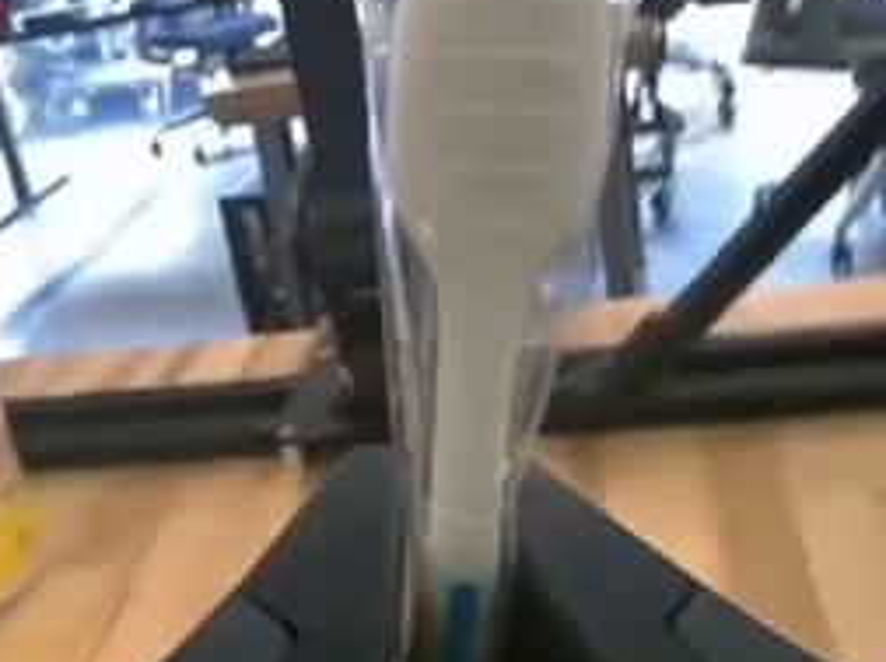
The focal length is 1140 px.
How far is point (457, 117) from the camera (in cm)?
8.0
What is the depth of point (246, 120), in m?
2.01
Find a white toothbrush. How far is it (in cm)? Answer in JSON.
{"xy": [502, 64], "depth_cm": 7.8}
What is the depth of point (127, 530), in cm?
65.3
